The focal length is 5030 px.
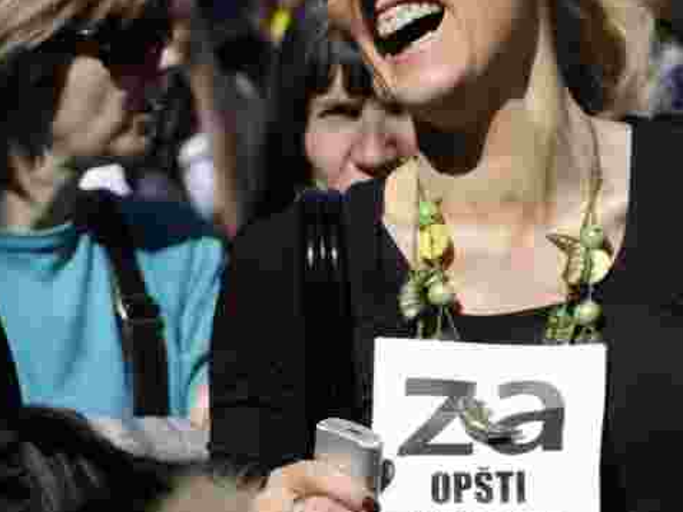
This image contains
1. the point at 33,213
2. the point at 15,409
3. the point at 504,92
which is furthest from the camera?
the point at 33,213

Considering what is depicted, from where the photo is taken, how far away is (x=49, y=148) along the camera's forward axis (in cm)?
822

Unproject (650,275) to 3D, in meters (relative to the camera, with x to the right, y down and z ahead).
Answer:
(0.35, 0.02, 5.65)

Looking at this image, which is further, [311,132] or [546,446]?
[311,132]

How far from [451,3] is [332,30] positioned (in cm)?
327

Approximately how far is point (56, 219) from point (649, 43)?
5.47ft

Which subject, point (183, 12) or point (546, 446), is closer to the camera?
point (546, 446)

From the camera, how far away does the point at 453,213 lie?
5913 mm

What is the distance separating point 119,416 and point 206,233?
3.41 ft

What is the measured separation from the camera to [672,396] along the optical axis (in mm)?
5506

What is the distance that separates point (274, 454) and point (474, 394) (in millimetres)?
257

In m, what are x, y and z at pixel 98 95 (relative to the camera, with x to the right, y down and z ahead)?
(-0.40, -0.26, 8.29)

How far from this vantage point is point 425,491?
5588 millimetres

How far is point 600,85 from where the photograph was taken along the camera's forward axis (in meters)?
6.52

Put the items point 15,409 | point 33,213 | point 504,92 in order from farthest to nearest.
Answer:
point 33,213 → point 504,92 → point 15,409

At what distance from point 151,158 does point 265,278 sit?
17.9 ft

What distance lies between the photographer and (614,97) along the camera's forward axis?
6.54m

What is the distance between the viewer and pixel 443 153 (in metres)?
6.01

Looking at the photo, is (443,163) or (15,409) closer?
(15,409)

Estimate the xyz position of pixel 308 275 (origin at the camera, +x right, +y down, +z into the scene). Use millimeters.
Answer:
(-37, 22, 5621)

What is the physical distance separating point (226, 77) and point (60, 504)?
22.5 ft

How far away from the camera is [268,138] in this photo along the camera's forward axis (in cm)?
932

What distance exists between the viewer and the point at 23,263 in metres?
8.00
